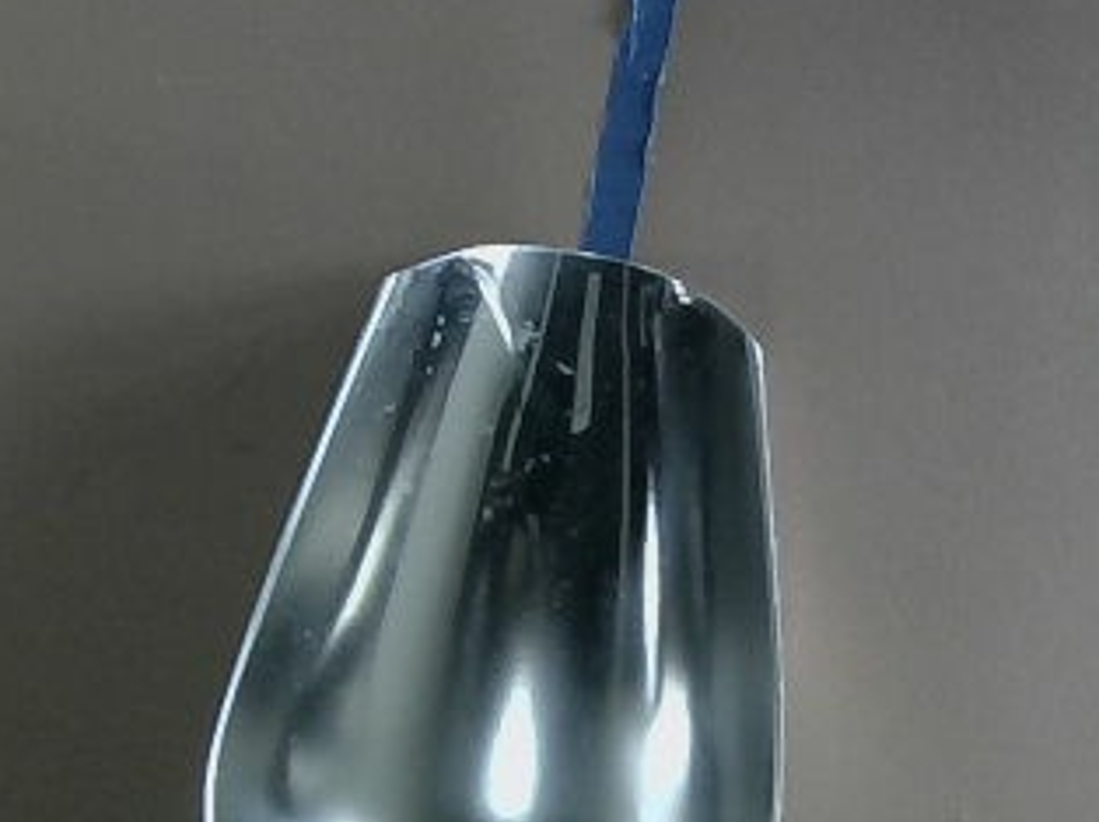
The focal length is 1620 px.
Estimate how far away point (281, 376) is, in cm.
31.6
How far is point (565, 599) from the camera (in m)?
0.296
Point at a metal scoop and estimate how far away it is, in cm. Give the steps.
Position in the image: (498, 708)
Endpoints: (211, 757), (778, 757)
Apparent span = 778 - 211 = 567 px
True span ≈ 9.9 cm
Distance from the camera = focal length × true span / apparent span = 1620 × 9.9 / 567 = 28.3 cm
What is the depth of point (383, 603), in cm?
29.0
